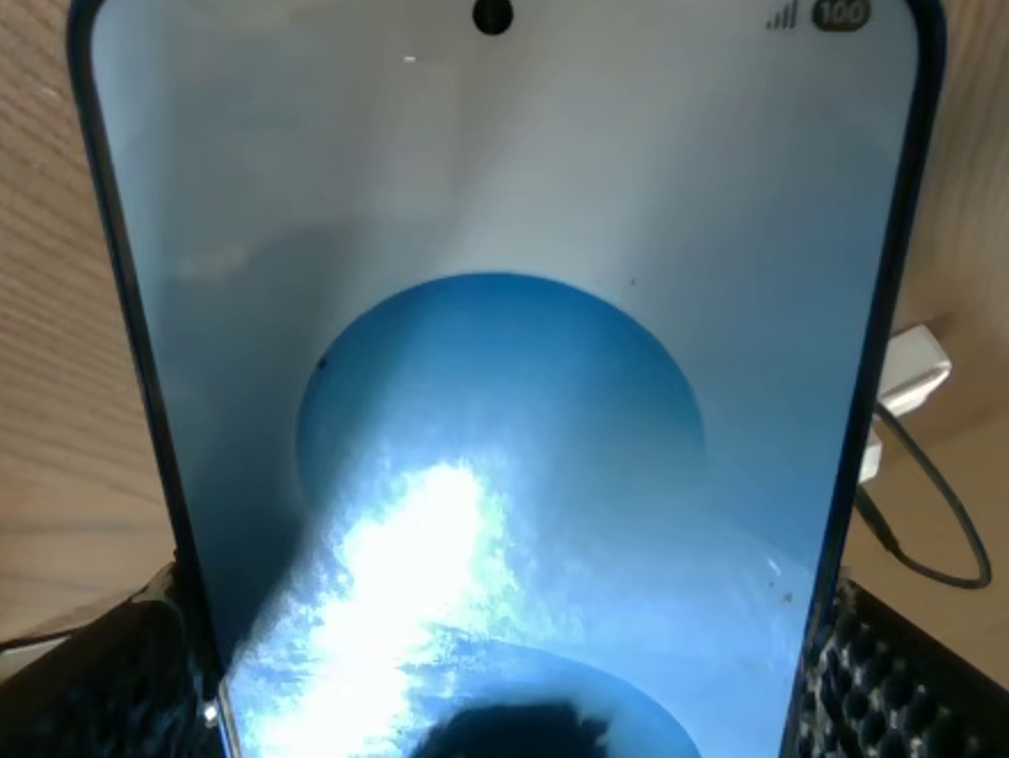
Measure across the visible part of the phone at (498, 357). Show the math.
True size ≈ 7.8 cm
Endpoints: (135, 357), (880, 357)
Size in the image = 880 - 135 = 745 px
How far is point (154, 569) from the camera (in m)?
0.306
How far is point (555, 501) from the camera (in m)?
0.084
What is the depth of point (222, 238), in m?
0.073
